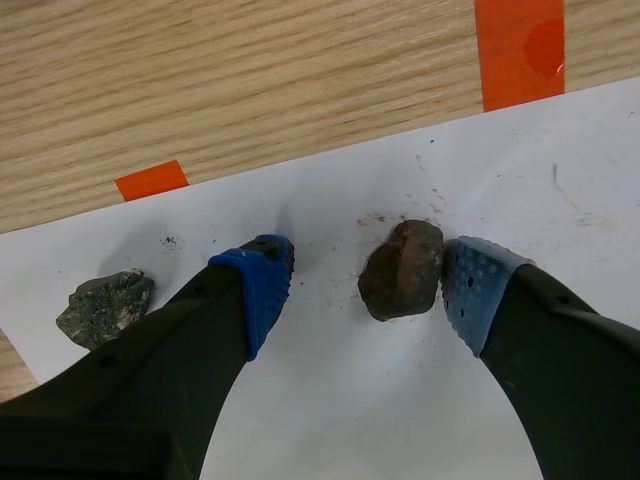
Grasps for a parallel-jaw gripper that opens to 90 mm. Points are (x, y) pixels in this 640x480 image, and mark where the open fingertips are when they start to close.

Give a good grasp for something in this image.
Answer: [[324, 269], [466, 270]]

